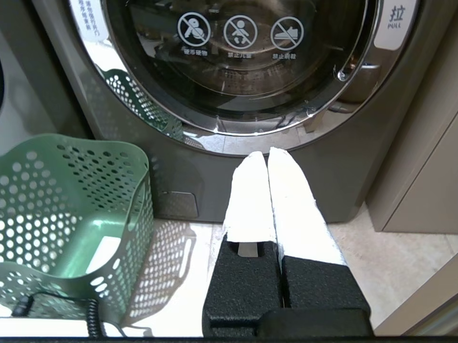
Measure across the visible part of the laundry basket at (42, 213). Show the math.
True size ≈ 33.5 cm
Opposite edges: (33, 293), (52, 134)
Apparent size = √((52 − 33)² + (293 − 134)²) = 160 px
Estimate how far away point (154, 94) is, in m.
0.563
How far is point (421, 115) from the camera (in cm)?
63.5
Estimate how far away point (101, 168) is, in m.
0.733
